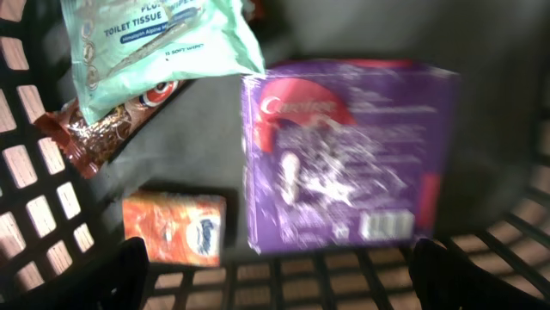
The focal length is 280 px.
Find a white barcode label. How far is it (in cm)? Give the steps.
Location: (388, 225)
Opposite edges: (360, 225), (412, 225)
Span in the image = 412 - 360 = 52 px
Physical span ≈ 3.5 cm
Depth = focal length · physical span / span in the image = 280 · 3.5 / 52 = 18.8 cm
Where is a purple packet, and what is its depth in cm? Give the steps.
Location: (346, 119)
Opposite edges: (246, 158), (445, 149)
Span in the image = √((445 - 246)² + (158 - 149)²) = 199 px
Physical span ≈ 12.1 cm
Depth = focal length · physical span / span in the image = 280 · 12.1 / 199 = 17.0 cm
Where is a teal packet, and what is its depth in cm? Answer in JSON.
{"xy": [146, 43], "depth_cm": 14.8}
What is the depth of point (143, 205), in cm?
20.7
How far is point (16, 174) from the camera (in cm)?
17.0
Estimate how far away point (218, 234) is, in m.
0.21
